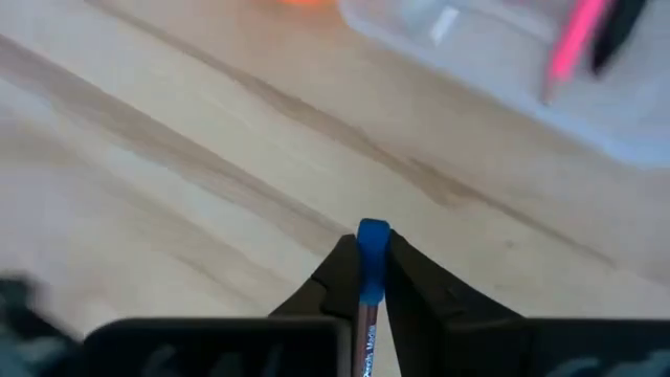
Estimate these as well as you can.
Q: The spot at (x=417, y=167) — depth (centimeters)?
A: 14.2 cm.
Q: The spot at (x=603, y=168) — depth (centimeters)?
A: 12.4 cm.
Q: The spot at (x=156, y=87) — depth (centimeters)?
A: 16.8 cm.
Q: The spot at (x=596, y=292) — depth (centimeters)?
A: 13.4 cm.
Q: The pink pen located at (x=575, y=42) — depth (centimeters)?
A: 11.6 cm.
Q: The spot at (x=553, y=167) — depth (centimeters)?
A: 12.8 cm.
